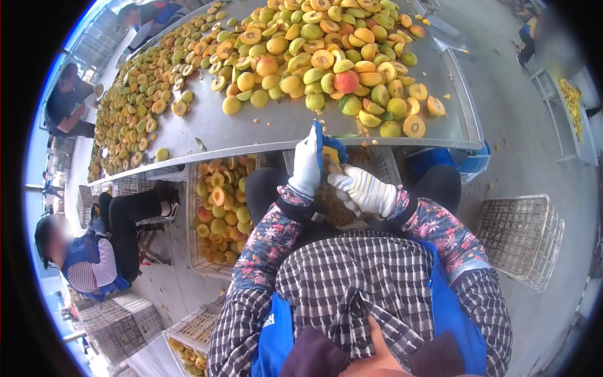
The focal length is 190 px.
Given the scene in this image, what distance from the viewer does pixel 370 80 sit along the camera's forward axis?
0.442 m

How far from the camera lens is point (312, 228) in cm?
40.7

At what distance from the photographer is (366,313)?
198 millimetres

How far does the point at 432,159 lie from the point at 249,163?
2.365 feet

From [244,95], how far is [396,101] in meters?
0.452

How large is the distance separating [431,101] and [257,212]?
22.87 inches

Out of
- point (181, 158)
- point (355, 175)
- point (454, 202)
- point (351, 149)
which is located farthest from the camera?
point (351, 149)

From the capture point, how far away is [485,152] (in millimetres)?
593

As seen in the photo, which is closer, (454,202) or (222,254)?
(454,202)

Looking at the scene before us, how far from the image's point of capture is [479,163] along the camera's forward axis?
616mm

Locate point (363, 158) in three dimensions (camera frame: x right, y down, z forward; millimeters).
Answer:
(202, -167, 872)

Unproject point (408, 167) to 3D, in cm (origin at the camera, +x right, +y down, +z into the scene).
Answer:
(43.0, -13.4, 85.5)

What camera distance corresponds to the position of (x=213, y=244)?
0.759 meters

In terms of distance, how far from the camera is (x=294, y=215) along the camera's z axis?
0.361 metres

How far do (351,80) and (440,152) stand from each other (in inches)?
16.48

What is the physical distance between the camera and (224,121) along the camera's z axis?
0.540 meters

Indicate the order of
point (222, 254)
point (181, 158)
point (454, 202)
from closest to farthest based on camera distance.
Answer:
point (454, 202) < point (181, 158) < point (222, 254)

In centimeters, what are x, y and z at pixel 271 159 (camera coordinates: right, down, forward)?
(-20.8, -15.3, 80.5)

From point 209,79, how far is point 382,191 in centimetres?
74.1

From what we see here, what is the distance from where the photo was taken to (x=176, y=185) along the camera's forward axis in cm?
93.7

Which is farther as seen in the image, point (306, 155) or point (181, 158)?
point (181, 158)

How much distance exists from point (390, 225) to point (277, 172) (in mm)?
325

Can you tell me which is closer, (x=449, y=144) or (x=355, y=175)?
(x=355, y=175)
